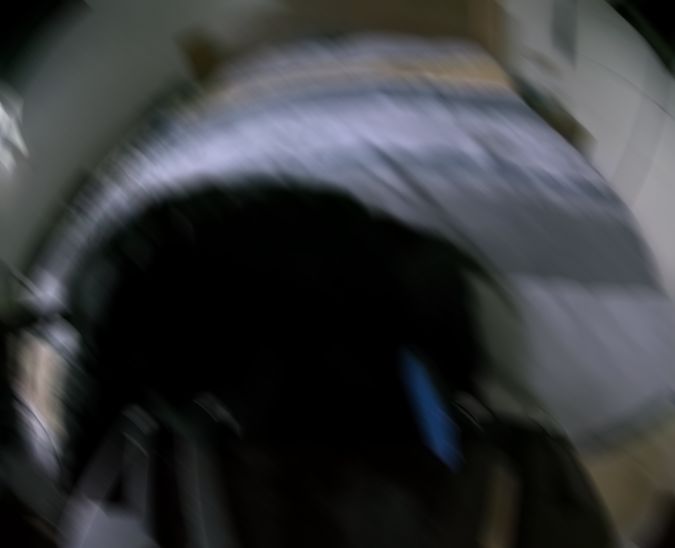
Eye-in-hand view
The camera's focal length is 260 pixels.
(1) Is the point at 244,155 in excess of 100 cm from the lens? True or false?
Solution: false
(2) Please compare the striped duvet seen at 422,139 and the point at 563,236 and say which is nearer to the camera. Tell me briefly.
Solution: Closer: the point at 563,236
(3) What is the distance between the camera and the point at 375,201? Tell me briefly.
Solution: About 33.8 cm from the camera.
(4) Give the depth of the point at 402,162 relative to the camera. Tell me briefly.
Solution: Roughly 38.4 cm from the viewpoint.
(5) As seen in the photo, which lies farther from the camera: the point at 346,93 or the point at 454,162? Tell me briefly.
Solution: It would be the point at 346,93.
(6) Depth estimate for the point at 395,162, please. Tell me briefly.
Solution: 38.6 cm or so.
